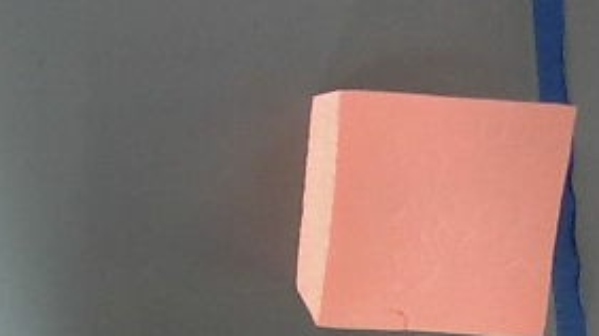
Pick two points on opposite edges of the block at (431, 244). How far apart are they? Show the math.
True size ~ 6.0 cm
Endpoints: (425, 329), (443, 96)
Size in pixels = sqrt((443 - 425)**2 + (329 - 96)**2) = 234 px
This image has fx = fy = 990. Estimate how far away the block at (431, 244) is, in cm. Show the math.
Distance from the camera = focal length * true size / size in pixels = 990 * 6.0 / 234 = 25.4 cm
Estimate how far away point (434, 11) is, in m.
0.305
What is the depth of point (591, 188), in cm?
31.7
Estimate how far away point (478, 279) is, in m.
0.259
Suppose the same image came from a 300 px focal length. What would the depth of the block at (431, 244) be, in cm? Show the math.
Distance from the camera = focal length * true size / size in pixels = 300 * 6.0 / 234 = 7.7 cm
